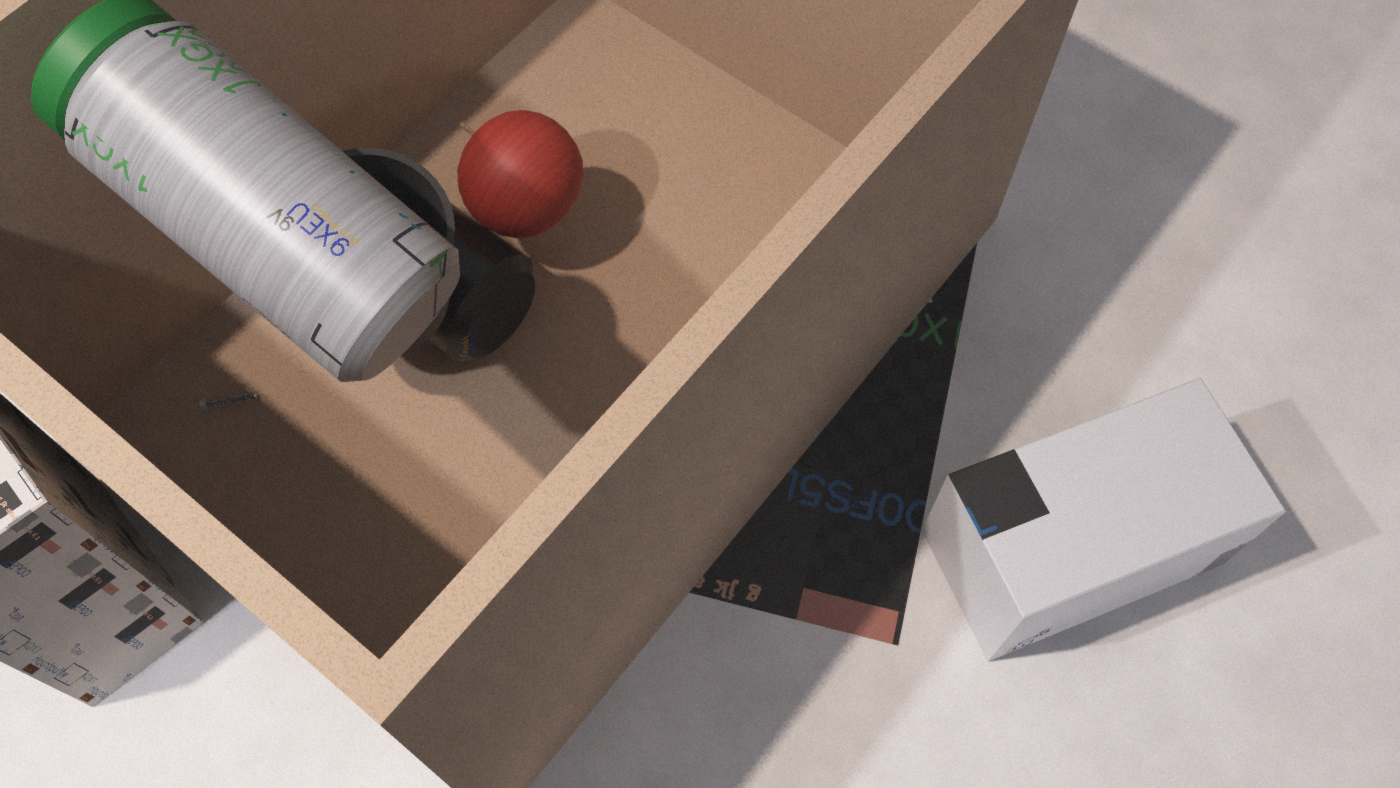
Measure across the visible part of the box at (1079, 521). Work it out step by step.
Actual size ≈ 14.2 cm
Endpoints: (945, 577), (1248, 452)
Size in pixels = √((1248 - 945)² + (577 - 452)²) = 328 px
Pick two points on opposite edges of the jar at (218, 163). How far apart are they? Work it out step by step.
Actual size ≈ 15.8 cm
Endpoints: (62, 31), (420, 334)
Size in pixels = √((420 - 62)² + (334 - 31)²) = 469 px
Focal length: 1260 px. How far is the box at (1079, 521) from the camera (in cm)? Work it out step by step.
Distance = focal length · actual size / size in pixels = 1260 · 14.2 / 328 = 54.5 cm
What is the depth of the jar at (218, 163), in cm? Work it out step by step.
Distance = focal length · actual size / size in pixels = 1260 · 15.8 / 469 = 42.4 cm
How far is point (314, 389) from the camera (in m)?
0.636
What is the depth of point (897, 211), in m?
0.492
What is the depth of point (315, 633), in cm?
36.1
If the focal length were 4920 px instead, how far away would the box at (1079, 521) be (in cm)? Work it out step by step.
Distance = focal length · actual size / size in pixels = 4920 · 14.2 / 328 = 213.0 cm
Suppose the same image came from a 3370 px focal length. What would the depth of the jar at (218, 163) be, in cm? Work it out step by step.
Distance = focal length · actual size / size in pixels = 3370 · 15.8 / 469 = 113.5 cm
